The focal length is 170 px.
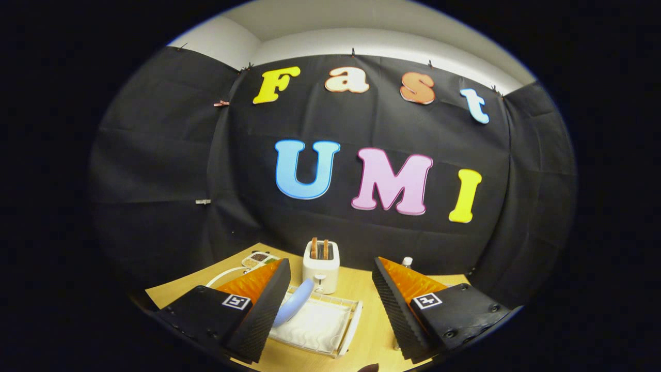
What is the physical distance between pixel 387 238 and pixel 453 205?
38.5 centimetres

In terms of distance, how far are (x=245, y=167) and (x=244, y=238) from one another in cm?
49.3

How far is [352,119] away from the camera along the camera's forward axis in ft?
2.383

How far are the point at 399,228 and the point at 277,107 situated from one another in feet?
3.129

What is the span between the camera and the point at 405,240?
74.6cm

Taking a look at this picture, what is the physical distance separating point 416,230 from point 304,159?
0.669 metres

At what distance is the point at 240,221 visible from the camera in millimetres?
889

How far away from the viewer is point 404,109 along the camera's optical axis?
0.678 meters

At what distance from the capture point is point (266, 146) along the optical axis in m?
0.809

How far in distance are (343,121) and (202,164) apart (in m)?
0.838

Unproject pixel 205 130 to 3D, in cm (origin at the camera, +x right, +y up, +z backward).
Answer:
(-77.0, 42.3, -70.8)

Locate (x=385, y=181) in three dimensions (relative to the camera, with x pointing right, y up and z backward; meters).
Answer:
(0.223, 0.061, -0.734)

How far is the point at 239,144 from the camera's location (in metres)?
0.834

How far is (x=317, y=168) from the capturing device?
0.778 meters

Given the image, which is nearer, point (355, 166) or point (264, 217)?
point (355, 166)

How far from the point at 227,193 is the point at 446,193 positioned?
1192 mm

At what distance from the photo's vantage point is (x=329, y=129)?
2.455 ft

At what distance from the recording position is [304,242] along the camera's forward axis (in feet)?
2.736

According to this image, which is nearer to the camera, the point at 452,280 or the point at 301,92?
the point at 452,280

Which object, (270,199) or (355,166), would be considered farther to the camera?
(270,199)

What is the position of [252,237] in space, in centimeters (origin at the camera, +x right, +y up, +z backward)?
(-50.5, -30.9, -90.5)
